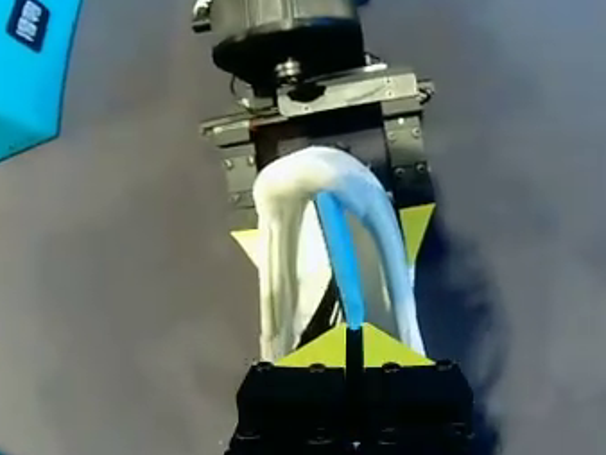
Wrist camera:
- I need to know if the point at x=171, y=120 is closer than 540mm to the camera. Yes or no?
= yes
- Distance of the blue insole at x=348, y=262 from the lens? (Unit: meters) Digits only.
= 0.123
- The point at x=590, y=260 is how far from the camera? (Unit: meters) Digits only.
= 0.219
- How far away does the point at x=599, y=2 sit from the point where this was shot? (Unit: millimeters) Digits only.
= 219
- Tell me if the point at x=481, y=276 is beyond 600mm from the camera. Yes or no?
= no
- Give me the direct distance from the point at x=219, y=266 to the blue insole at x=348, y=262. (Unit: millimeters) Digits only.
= 174
